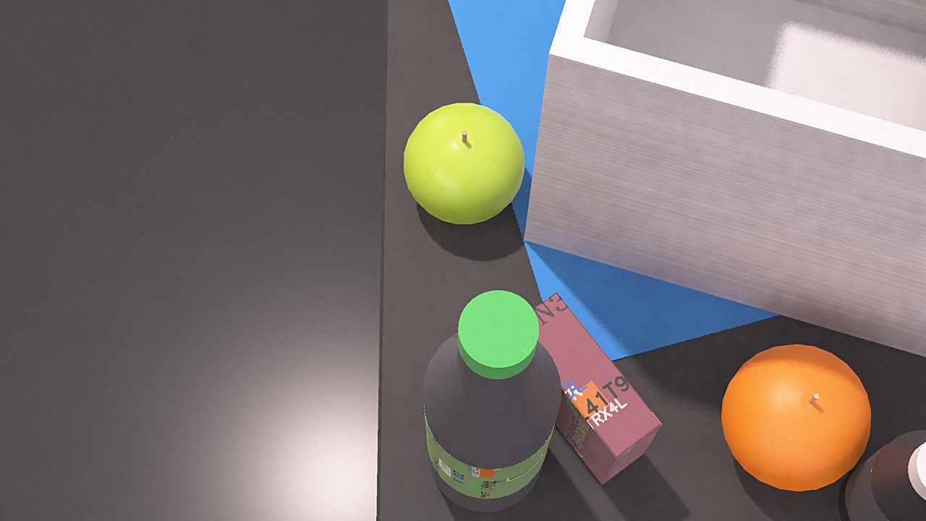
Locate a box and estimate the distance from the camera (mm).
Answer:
(593, 395), 689 mm

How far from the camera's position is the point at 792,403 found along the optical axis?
69.1 centimetres

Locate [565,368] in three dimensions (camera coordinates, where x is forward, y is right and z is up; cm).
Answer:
(69.3, 5.0, -5.2)

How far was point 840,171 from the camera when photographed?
0.599m

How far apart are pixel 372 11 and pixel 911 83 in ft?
3.244

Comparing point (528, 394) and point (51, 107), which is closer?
point (528, 394)

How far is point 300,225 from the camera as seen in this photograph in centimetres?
162.4

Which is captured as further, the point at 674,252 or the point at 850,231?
the point at 674,252

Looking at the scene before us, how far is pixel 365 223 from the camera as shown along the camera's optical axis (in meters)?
1.626

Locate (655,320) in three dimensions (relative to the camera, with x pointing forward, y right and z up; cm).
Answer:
(77.4, 10.4, -3.2)

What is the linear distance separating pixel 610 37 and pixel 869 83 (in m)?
0.150

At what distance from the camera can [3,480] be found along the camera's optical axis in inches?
60.09

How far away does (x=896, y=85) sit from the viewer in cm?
81.8

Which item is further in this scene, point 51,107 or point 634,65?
point 51,107

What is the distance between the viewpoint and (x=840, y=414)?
69.1cm

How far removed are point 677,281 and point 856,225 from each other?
14.8 centimetres

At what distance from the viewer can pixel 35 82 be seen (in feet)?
5.517

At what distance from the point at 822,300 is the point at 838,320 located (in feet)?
0.086
